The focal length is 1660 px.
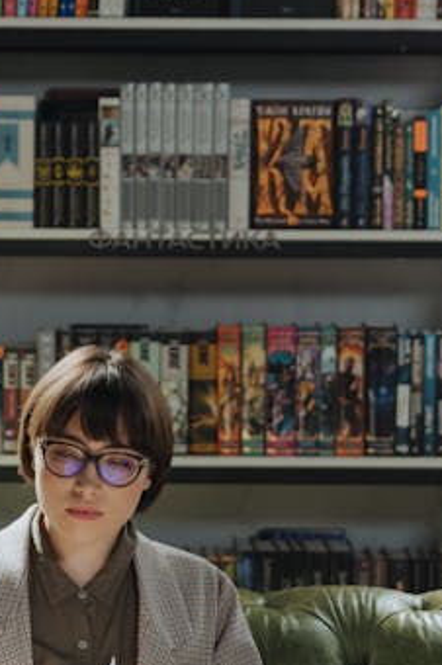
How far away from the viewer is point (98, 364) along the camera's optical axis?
1911 millimetres

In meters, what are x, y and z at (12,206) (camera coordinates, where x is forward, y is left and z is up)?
(3.07, 0.39, 0.24)

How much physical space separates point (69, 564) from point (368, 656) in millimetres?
445

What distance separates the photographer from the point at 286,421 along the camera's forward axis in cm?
313

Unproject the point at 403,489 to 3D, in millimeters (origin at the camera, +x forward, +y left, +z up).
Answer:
(3412, -371, -319)

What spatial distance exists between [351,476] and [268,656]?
3.35ft

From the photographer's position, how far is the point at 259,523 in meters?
3.40

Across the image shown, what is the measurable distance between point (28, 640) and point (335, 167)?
1.47m

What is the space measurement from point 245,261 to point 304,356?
0.30 metres

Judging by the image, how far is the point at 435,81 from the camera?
336 centimetres

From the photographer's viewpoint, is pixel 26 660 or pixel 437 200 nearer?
pixel 26 660

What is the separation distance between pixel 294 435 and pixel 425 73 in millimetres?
800

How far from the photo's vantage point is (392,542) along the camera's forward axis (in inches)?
135

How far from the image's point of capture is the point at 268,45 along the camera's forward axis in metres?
3.07

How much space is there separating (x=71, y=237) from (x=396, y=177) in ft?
2.02

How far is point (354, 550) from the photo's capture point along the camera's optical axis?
10.9ft

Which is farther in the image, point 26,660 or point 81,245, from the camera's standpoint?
point 81,245

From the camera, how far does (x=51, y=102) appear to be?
3.13m

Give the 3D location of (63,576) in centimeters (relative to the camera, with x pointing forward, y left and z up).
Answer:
(192, 18, -28)

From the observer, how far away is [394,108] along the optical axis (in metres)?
3.14
